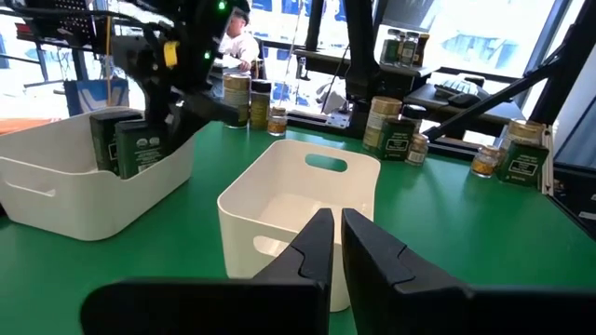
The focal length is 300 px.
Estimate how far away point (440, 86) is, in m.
1.091
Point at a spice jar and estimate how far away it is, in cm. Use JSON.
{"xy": [485, 162], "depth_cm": 59.0}
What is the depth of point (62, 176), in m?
0.264
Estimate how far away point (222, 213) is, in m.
0.251
